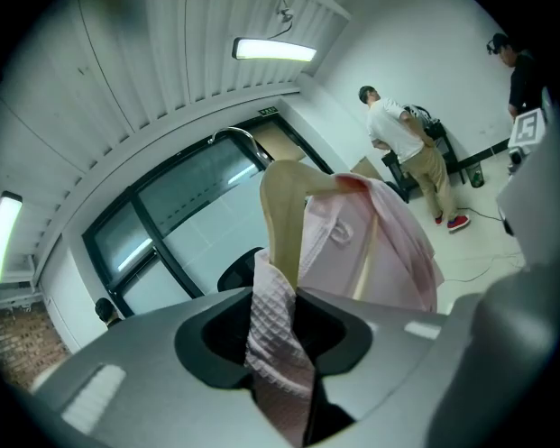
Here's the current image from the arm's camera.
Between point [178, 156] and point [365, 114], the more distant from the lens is point [365, 114].
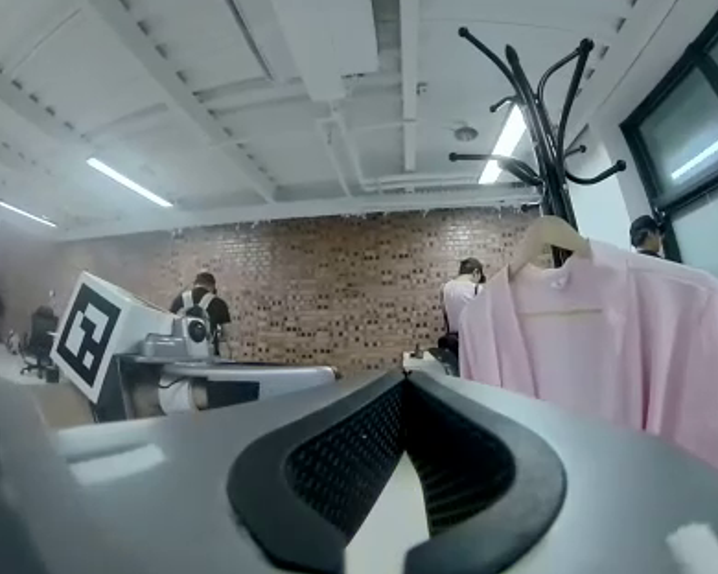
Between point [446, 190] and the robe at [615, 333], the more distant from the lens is point [446, 190].
